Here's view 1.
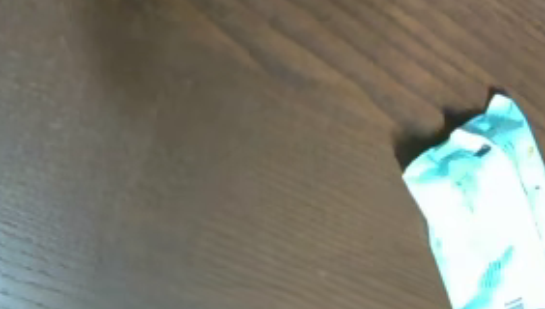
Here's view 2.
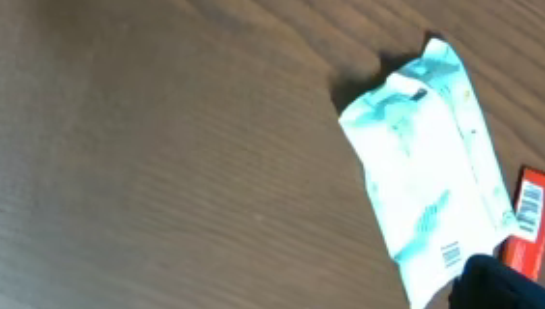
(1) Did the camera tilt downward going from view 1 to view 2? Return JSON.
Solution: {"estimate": "yes"}
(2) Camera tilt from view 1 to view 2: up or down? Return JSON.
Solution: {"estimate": "down"}
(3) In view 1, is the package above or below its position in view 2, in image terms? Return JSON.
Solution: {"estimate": "below"}
